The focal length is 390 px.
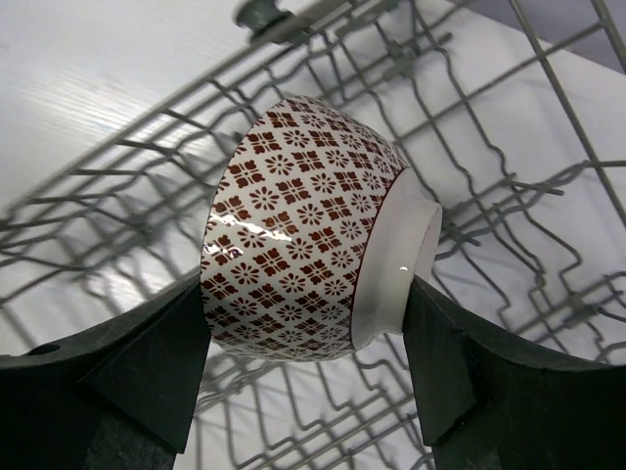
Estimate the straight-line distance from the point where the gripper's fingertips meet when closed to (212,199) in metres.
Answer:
0.17

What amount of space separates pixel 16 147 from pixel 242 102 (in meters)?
0.17

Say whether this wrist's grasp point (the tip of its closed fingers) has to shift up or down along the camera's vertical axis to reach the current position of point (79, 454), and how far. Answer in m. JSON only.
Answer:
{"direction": "down", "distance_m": 0.022}

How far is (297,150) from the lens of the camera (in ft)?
0.37

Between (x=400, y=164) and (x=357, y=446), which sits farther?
(x=357, y=446)

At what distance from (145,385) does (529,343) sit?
0.09 meters

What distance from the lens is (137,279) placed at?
30.1 centimetres

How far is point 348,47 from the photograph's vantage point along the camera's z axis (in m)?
0.28

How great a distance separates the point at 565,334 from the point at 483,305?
74 mm

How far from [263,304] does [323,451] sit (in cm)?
26.6

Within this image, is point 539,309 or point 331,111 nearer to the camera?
point 331,111

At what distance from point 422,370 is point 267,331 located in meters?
0.05

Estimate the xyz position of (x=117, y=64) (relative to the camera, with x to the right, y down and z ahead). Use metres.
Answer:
(-0.151, -0.125, 0.282)

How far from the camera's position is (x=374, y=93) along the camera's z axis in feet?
0.95

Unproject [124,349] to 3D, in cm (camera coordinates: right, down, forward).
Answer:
(-4.2, 2.5, 8.1)

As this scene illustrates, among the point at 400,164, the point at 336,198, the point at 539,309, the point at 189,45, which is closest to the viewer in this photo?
the point at 336,198

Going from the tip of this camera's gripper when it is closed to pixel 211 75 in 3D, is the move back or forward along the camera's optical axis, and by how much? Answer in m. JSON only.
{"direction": "forward", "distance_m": 0.048}

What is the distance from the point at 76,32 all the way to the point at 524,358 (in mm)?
346

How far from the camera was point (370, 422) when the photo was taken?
0.32m

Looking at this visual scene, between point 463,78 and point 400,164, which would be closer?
point 400,164

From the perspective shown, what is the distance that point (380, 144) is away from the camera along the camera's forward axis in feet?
0.44

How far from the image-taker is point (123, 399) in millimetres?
80

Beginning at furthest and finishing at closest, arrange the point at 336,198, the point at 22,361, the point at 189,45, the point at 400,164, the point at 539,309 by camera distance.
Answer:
the point at 539,309, the point at 189,45, the point at 400,164, the point at 336,198, the point at 22,361

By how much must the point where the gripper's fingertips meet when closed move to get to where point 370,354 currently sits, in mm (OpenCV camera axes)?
(46, 82, 166)

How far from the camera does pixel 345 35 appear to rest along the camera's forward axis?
26.7cm

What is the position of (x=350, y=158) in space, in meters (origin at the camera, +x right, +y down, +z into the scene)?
(0.009, -0.023, 0.120)

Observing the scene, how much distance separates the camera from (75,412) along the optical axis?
6.5cm
